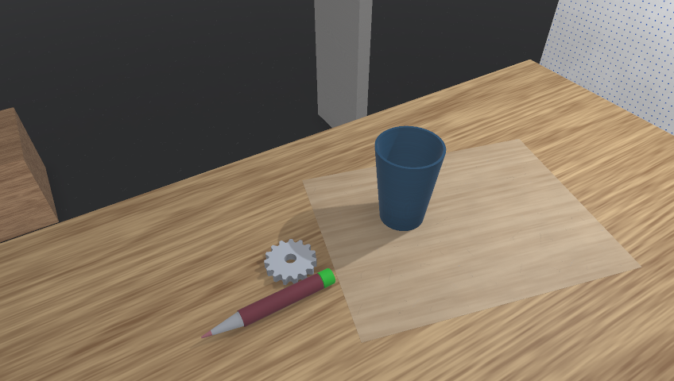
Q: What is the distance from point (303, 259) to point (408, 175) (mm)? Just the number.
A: 152
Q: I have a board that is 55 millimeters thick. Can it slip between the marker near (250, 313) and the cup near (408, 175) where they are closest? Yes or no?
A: Yes
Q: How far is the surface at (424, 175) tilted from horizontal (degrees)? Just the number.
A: 84
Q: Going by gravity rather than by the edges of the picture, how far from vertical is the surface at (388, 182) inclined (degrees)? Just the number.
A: 6
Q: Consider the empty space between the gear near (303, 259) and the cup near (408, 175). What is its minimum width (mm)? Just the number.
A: 98
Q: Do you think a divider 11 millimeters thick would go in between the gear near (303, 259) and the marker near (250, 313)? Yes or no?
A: No
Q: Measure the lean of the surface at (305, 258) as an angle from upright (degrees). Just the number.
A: 90
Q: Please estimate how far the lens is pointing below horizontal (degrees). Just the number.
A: 42
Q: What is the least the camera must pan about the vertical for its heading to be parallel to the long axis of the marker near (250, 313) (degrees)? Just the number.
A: 59
